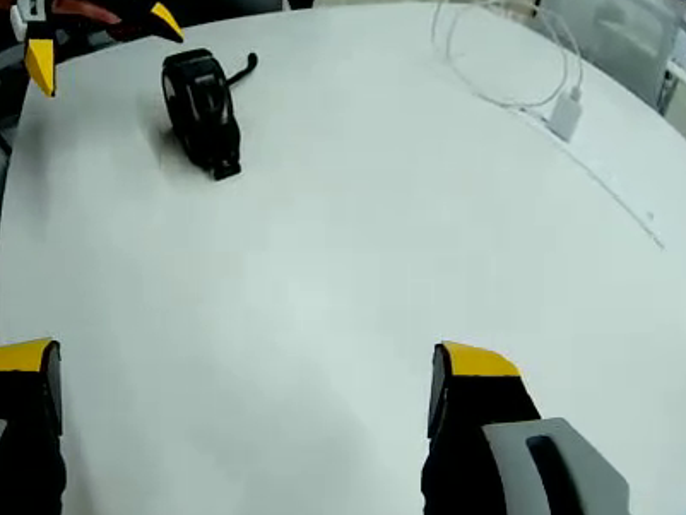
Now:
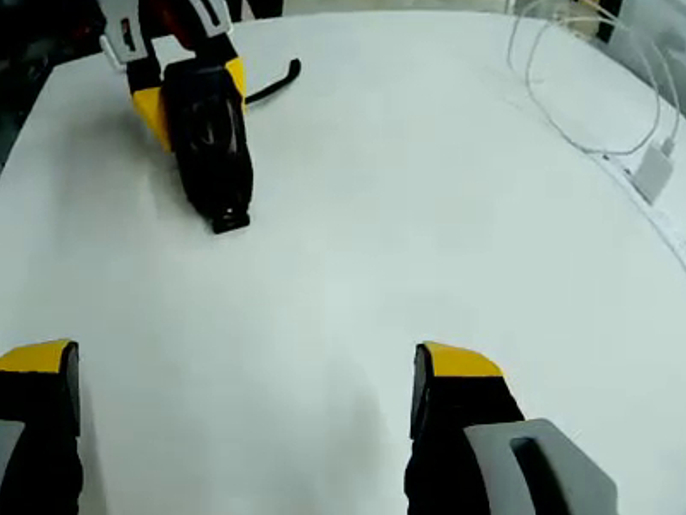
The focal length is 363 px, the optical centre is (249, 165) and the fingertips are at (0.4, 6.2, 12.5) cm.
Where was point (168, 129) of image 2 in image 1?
[168, 104]
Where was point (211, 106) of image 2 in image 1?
[209, 82]
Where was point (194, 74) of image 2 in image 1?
[191, 62]
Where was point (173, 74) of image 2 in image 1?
[174, 63]
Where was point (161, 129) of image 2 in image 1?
[164, 108]
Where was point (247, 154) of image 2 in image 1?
[235, 122]
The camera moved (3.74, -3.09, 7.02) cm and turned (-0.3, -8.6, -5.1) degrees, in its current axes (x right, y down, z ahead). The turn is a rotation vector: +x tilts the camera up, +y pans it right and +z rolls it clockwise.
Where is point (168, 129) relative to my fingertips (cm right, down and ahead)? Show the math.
Match in image 1: (168, 104)
Lens distortion: small
Without the rotation = (168, 104) rotated by (0.3, 8.6, 5.1) degrees = (229, 99)
Disparity in x = 229 - 168 = 61 px
Pixels from centre = 229 - 249 = -20 px
Depth = (focal length * move right - pixels from centre * move ahead) / disparity = (363 * 3.74 - (-20) * 7.02) / 61 = (1357.62 - (-140.4)) / 61 = 1498.02 / 61 = 24.6 cm
Right of the camera = (x - centre x) * depth / focal length = (168 - 249) * 24.6 / 363 = -5.5 cm
Down from the camera = (y - centre y) * depth / focal length = (129 - 165) * 24.6 / 363 = -2.4 cm
From the fingertips = (right, down, depth) - fingertips = (-5.5, -2.4, 24.6) - (0.4, 6.2, 12.5) = (-5.9, -8.6, 12.1) cm
Is that point where the fingertips would close? no
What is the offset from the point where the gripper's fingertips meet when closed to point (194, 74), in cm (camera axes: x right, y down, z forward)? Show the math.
Match in image 1: (191, 62)
Lens distortion: small
Without the rotation = (191, 62) rotated by (0.3, 8.6, 5.1) degrees = (255, 59)
Disparity in x = 255 - 194 = 61 px
Pixels from centre = 255 - 249 = 6 px
Depth = (focal length * move right - pixels from centre * move ahead) / disparity = (363 * 3.74 - 6 * 7.02) / 61 = (1357.62 - 42.12) / 61 = 1315.5 / 61 = 21.6 cm
Right of the camera: about -3.4 cm
Down from the camera: about -5.6 cm
From the fingertips = (right, down, depth) - fingertips = (-3.4, -5.6, 21.6) - (0.4, 6.2, 12.5) = (-3.8, -11.8, 9.1) cm
Is that point where the fingertips would close? no
